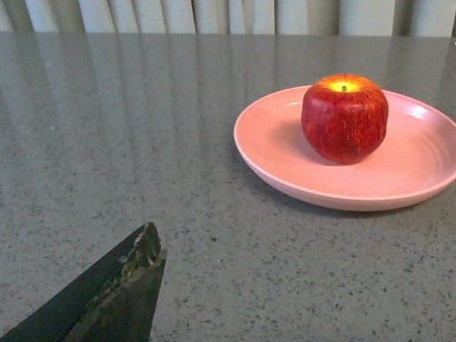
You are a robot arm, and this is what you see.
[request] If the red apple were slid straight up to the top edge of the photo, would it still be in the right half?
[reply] yes
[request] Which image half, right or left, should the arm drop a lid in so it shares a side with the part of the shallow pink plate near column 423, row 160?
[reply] right
